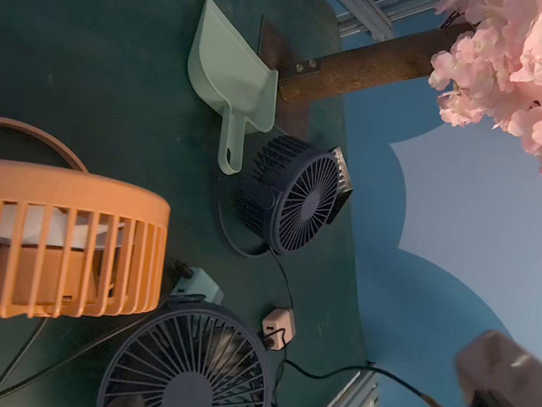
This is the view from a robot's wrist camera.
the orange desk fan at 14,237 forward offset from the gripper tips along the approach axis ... 7.4 cm
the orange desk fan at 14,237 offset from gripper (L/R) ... 13.4 cm to the left
